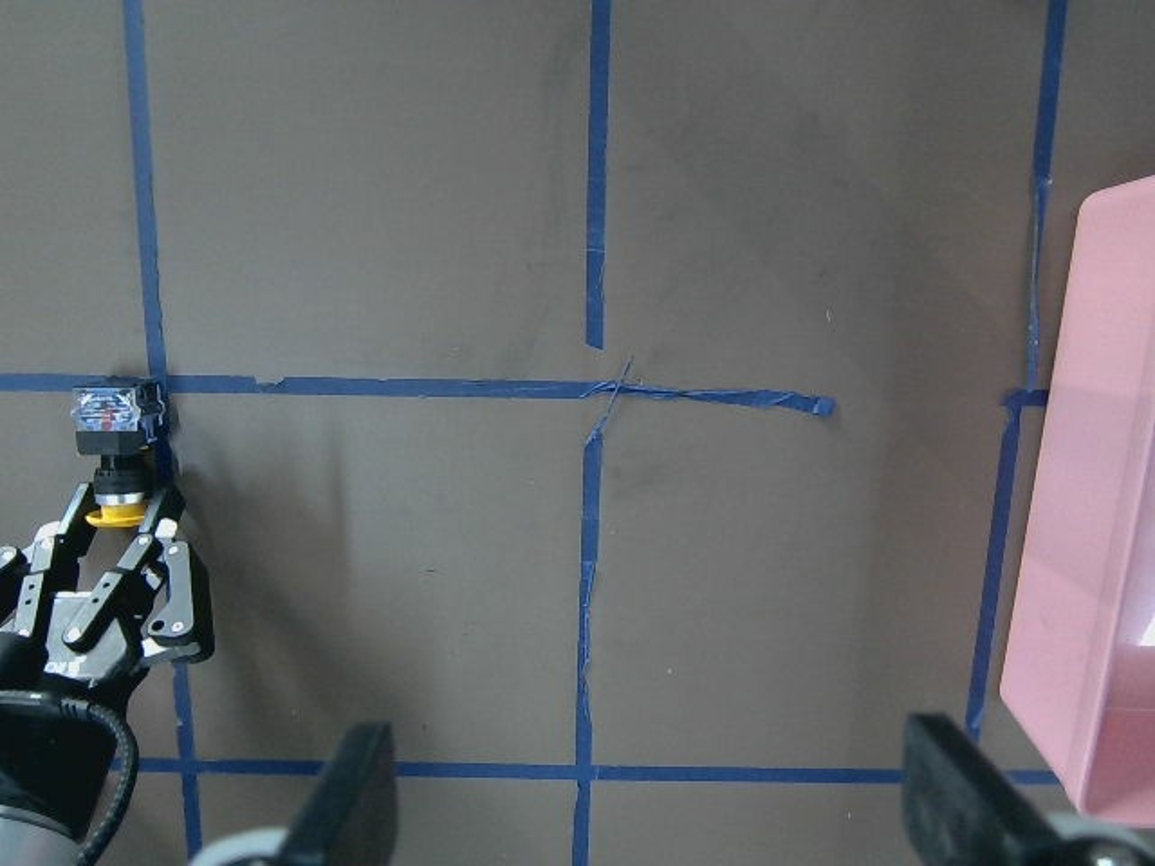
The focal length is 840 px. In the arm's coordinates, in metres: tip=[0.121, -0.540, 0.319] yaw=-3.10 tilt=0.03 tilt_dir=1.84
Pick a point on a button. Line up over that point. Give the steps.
Button: at (114, 448)
Spot straight below the gripper: (603, 462)
Error right in the image ≈ -0.258 m
Error up in the image ≈ 0.019 m
Image right, in the arm's axes = (cos(yaw), sin(yaw)) = (cos(-3.10), sin(-3.10)) = (-0.999, -0.042)
Image up, in the arm's axes = (-sin(yaw), cos(yaw)) = (0.042, -0.999)
Move = error right × image right + error up × image up = -0.258 × (-0.999, -0.042) + 0.019 × (0.042, -0.999) = (0.259, -0.008) m
Target = tip + move = (0.121, -0.540) + (0.259, -0.008) = (0.380, -0.548) m
Distance to move = √(0.259² + (-0.008)²) = 0.259 m
Lined up to begin with (within 0.02 m)? 0.259 ≥ 0.02, so no
